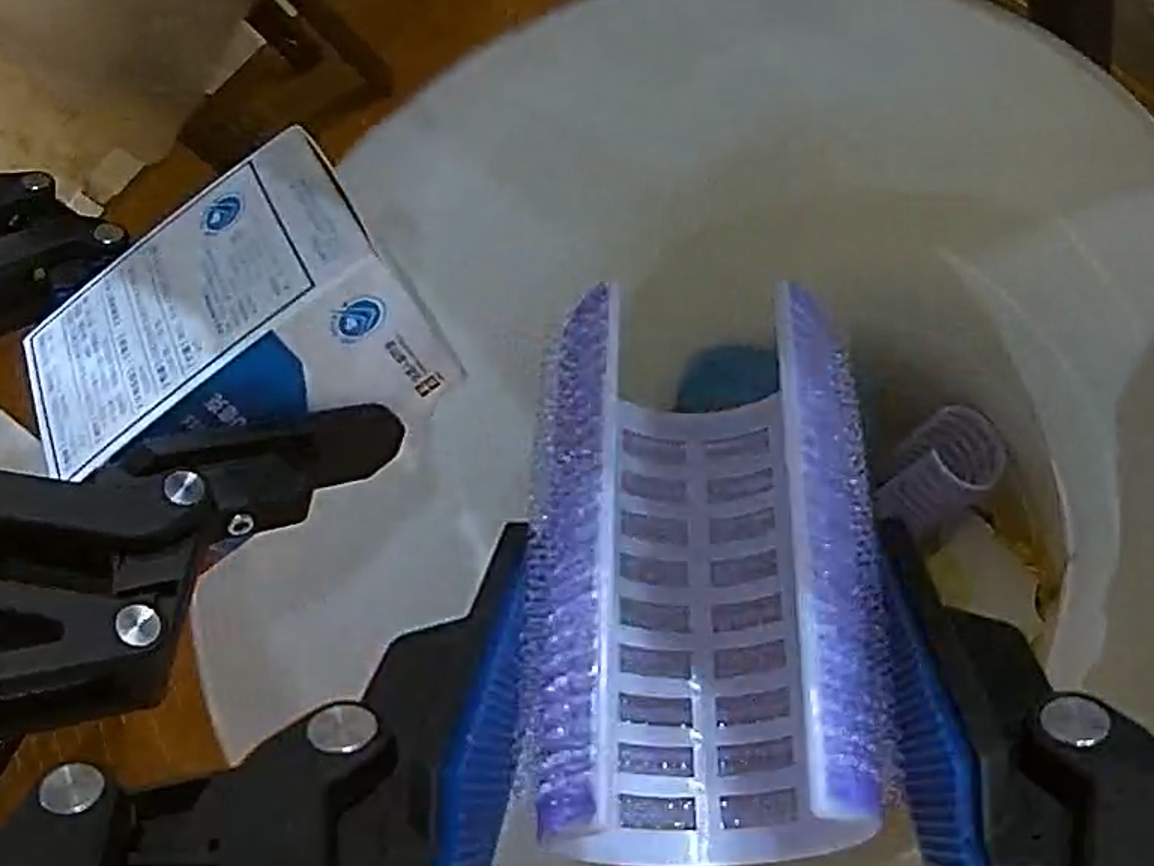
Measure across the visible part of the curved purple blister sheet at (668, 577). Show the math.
Physical size ≈ 3.9 cm
Endpoints: (527, 579), (884, 576)
Size in pixels = sqrt((884 - 527)^2 + (579 - 576)^2) = 357 px
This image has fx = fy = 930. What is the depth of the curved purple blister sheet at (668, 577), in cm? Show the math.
Depth = focal length * physical size / size in pixels = 930 * 3.9 / 357 = 10.2 cm
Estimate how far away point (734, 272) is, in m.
0.342
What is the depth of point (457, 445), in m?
0.319
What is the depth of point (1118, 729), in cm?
7.0
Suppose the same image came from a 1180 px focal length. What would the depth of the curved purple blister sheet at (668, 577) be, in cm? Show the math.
Depth = focal length * physical size / size in pixels = 1180 * 3.9 / 357 = 12.9 cm
